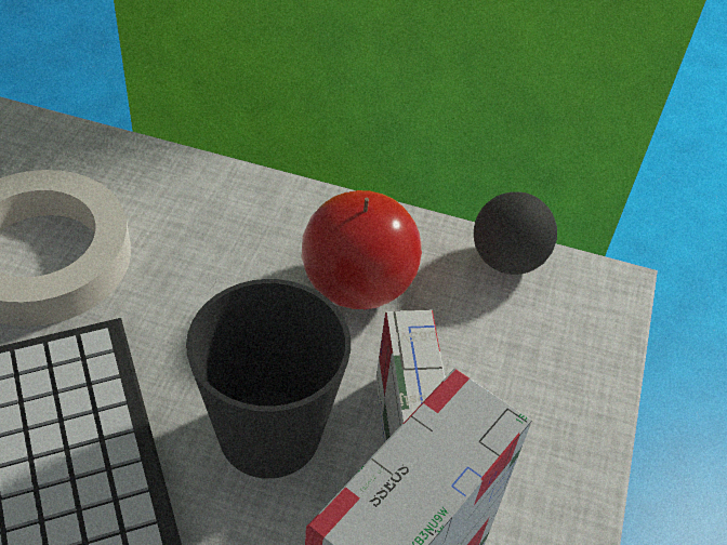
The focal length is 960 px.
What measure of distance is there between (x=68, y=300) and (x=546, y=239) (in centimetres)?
30.1

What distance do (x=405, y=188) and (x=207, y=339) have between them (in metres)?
0.682

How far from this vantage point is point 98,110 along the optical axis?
169.7cm

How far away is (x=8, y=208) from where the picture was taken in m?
0.631

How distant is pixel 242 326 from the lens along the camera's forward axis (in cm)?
52.5

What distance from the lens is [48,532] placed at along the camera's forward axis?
19.11 inches

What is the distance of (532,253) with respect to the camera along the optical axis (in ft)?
2.003

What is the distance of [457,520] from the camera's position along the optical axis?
0.336 metres

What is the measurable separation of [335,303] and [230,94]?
597 millimetres

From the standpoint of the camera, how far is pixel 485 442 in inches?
13.53

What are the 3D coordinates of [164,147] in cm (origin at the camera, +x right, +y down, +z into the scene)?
(-14.6, -9.2, 70.3)

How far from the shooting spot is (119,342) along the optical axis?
56.9 cm

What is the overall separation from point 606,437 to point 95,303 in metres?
0.323

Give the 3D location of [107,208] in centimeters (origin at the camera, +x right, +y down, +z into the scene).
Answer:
(-16.8, -4.2, 62.6)

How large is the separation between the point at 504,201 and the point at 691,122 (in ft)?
4.283

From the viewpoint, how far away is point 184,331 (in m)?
0.595

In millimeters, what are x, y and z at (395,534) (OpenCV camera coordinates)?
(11, 87, 318)
